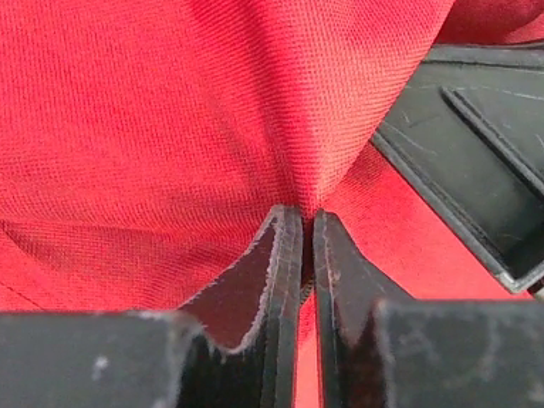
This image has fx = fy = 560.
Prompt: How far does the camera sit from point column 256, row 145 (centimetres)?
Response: ~15.8 cm

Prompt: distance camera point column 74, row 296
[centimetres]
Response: ~18.8 cm

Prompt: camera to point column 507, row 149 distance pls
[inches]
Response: ~5.5 in

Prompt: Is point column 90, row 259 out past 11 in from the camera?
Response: no

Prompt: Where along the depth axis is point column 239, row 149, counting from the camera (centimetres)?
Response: ~16.3 cm

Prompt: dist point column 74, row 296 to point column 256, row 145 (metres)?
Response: ~0.081 m

